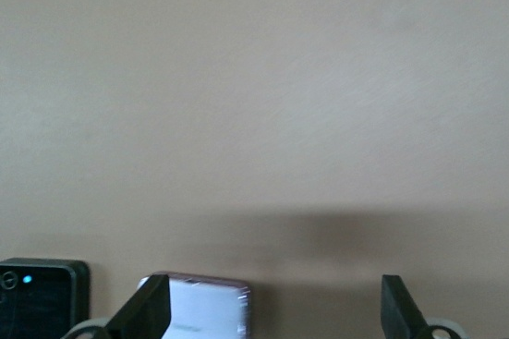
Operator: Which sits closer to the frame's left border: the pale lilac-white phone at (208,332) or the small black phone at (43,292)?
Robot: The small black phone.
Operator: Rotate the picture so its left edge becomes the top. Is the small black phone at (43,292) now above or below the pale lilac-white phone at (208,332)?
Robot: Above.
